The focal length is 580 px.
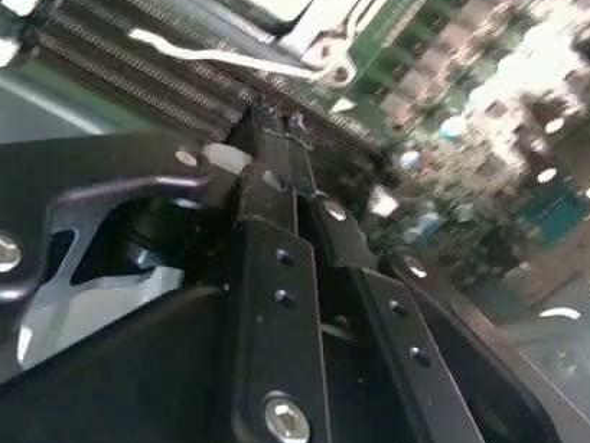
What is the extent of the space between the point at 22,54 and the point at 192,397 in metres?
0.16

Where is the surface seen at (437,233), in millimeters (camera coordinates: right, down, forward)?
(61, 4, 256)

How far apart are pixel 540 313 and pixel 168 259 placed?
17.8 cm

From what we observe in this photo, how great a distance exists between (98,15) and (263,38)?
0.06 m

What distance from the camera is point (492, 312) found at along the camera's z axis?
0.25m

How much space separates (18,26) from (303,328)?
14.8 centimetres

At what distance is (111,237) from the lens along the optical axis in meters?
0.10

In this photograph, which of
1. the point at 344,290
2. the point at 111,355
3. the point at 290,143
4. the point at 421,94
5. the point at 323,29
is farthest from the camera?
the point at 421,94

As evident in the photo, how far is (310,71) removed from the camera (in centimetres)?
20.3

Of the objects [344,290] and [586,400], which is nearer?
[344,290]

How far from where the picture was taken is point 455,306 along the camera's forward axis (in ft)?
0.38

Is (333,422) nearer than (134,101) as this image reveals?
Yes

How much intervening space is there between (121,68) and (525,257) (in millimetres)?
176

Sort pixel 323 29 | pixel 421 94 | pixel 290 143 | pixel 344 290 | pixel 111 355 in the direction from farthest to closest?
1. pixel 421 94
2. pixel 323 29
3. pixel 290 143
4. pixel 344 290
5. pixel 111 355

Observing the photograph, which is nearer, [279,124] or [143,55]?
[279,124]

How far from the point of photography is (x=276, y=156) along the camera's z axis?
13.3 centimetres

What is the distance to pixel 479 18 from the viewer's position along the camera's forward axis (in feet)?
0.63

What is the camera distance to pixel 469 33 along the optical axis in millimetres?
194

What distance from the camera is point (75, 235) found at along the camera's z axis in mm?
89

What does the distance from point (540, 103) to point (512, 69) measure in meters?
0.03

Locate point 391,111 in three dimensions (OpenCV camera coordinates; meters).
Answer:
(0.035, -0.040, 0.211)

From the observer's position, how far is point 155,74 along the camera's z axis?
19.9cm

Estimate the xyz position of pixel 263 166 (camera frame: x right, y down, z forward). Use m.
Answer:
(-0.007, -0.012, 0.124)
